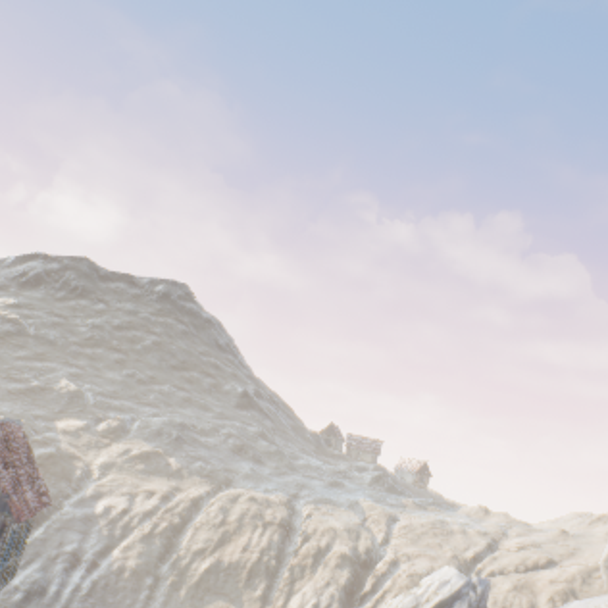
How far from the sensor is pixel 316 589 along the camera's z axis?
50.4 metres

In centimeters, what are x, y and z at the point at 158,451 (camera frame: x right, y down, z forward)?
(-1654, 1674, 7178)

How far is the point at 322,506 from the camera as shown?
67.6 m

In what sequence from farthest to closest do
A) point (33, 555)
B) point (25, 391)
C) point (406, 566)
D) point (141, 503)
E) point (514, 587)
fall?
point (25, 391) → point (141, 503) → point (406, 566) → point (514, 587) → point (33, 555)

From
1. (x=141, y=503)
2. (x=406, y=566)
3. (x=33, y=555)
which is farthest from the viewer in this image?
(x=141, y=503)

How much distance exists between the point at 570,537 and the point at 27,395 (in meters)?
65.2

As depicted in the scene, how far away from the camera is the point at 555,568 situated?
55.8 m

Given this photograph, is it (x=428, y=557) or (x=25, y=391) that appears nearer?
(x=428, y=557)

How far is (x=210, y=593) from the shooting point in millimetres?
48911

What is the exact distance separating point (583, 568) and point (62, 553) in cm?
4301

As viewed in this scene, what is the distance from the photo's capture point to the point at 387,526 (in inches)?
2615

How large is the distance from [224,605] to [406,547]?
2028 centimetres

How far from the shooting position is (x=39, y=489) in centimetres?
2671

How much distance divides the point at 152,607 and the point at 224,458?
32.6m

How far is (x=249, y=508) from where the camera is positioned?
61.5 meters

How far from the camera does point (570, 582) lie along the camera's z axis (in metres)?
51.4

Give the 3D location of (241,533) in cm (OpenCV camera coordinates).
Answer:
(-558, 2073, 5690)

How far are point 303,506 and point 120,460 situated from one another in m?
20.4

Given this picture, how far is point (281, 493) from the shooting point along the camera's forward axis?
6972cm

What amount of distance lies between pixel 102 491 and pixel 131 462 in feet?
27.3

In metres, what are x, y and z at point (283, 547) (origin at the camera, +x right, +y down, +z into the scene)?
(-1.76, 22.07, 57.18)

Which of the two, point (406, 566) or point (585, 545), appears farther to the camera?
point (585, 545)

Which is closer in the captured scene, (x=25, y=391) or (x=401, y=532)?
(x=401, y=532)
